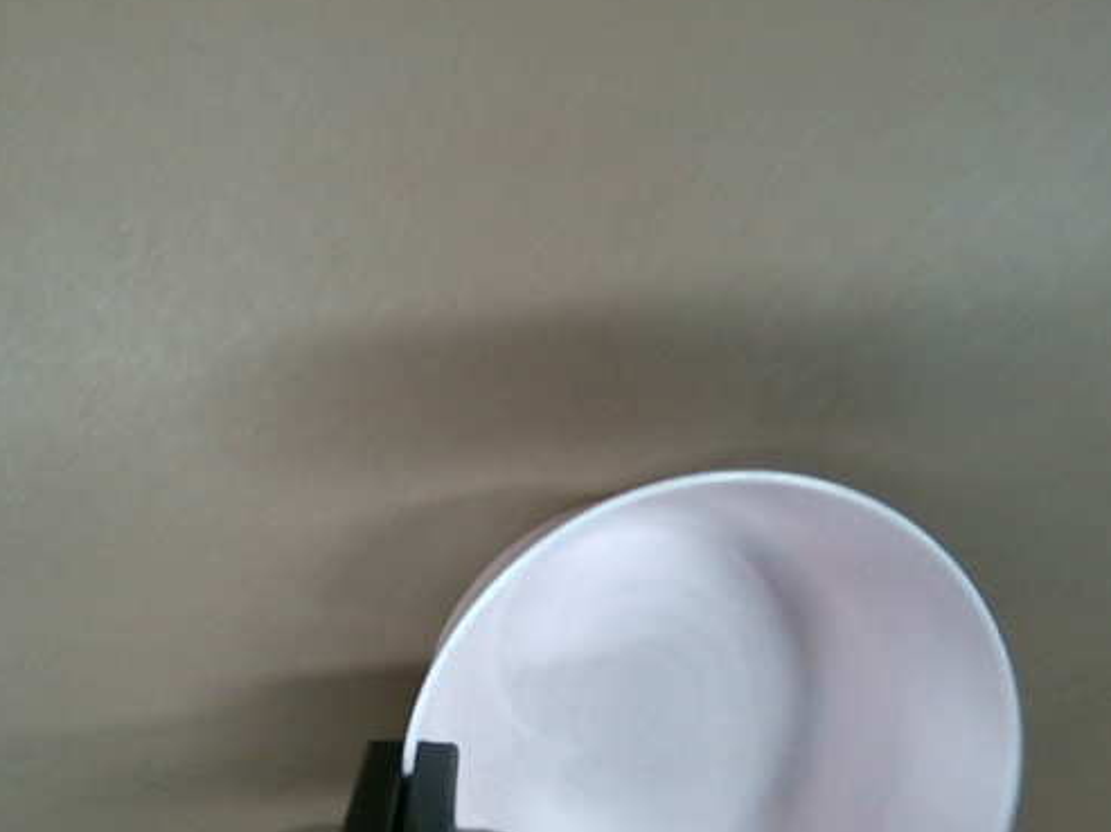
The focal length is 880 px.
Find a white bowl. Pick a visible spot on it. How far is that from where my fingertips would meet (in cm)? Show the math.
Where the fingertips would meet: pixel (409, 829), depth ~ 16.4 cm
White bowl: pixel (731, 682), depth ~ 18.5 cm
Ahead = object depth - fingertip depth = 18.5 - 16.4 = 2.1 cm
Right of the fingertips ~ 6.7 cm
Down from the fingertips ~ -2.3 cm
Straight-line distance = sqrt(ahead**2 + right**2 + down**2) = sqrt(2.1**2 + 6.7**2 + (-2.3)**2) = 7.4 cm
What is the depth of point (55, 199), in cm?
18.0
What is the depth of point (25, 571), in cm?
19.0
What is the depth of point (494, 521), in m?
0.194
